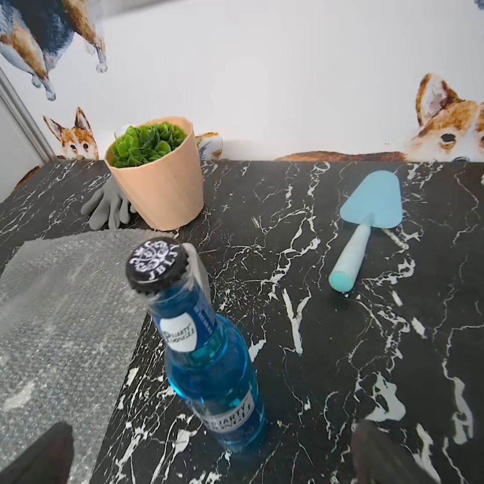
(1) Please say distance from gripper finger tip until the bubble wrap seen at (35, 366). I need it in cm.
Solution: about 38.0 cm
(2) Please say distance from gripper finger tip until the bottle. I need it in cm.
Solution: about 7.5 cm
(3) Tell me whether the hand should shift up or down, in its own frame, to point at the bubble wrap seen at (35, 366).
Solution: down
